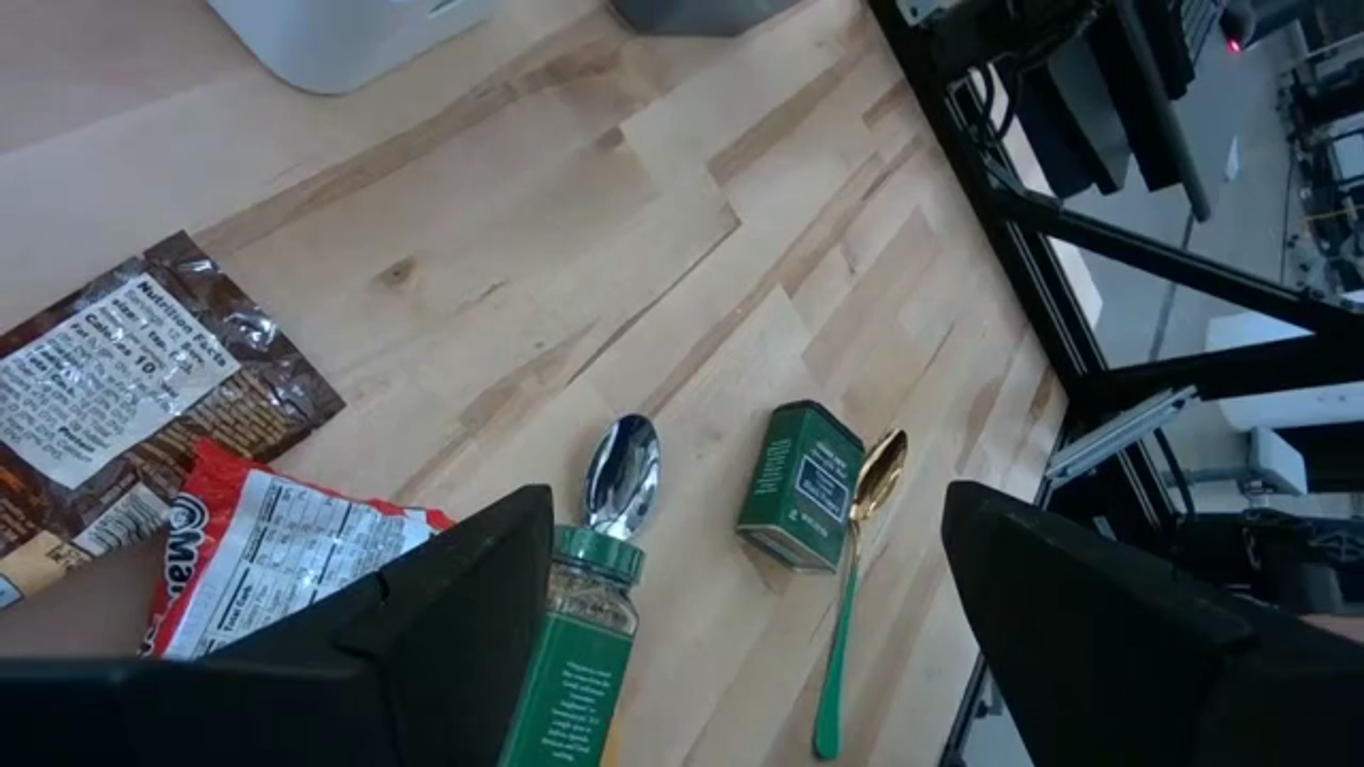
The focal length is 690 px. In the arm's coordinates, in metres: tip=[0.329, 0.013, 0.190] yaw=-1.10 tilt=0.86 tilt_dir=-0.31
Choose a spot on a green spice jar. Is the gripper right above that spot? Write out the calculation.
Green spice jar: pixel (561, 723)
Where the gripper would land: (378, 531)
Error right in the picture ≈ 0.059 m
Error up in the picture ≈ -0.069 m
Picture right, in the arm's axes = (cos(yaw), sin(yaw)) = (cos(-1.10), sin(-1.10)) = (0.454, -0.891)
Picture up, in the arm's axes = (-sin(yaw), cos(yaw)) = (0.891, 0.454)
Move = error right × picture right + error up × picture up = 0.059 × (0.454, -0.891) + (-0.069) × (0.891, 0.454) = (-0.035, -0.084) m
New position = tip + move = (0.329, 0.013) + (-0.035, -0.084) = (0.294, -0.071) m
Length of the move = √((-0.035)² + (-0.084)²) = 0.091 m
Lined up (within 0.02 m)? 0.091 ≥ 0.02, so no
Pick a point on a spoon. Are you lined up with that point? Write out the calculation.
Spoon: pixel (627, 459)
Where the gripper would land: (378, 531)
Error right in the picture ≈ 0.102 m
Error up in the picture ≈ 0.035 m
Picture right, in the arm's axes = (cos(yaw), sin(yaw)) = (cos(-1.10), sin(-1.10)) = (0.454, -0.891)
Picture up, in the arm's axes = (-sin(yaw), cos(yaw)) = (0.891, 0.454)
Move = error right × picture right + error up × picture up = 0.102 × (0.454, -0.891) + 0.035 × (0.891, 0.454) = (0.077, -0.075) m
New position = tip + move = (0.329, 0.013) + (0.077, -0.075) = (0.406, -0.062) m
Length of the move = √(0.077² + (-0.075)²) = 0.107 m
Lined up (within 0.02 m)? 0.107 ≥ 0.02, so no
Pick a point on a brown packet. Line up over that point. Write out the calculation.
Brown packet: pixel (154, 363)
Where the gripper would land: (378, 531)
Error right in the picture ≈ -0.077 m
Error up in the picture ≈ 0.052 m
Picture right, in the arm's axes = (cos(yaw), sin(yaw)) = (cos(-1.10), sin(-1.10)) = (0.454, -0.891)
Picture up, in the arm's axes = (-sin(yaw), cos(yaw)) = (0.891, 0.454)
Move = error right × picture right + error up × picture up = -0.077 × (0.454, -0.891) + 0.052 × (0.891, 0.454) = (0.011, 0.092) m
New position = tip + move = (0.329, 0.013) + (0.011, 0.092) = (0.340, 0.105) m
Length of the move = √(0.011² + 0.092²) = 0.093 m
Lined up already (within 0.02 m)? 0.093 ≥ 0.02, so no
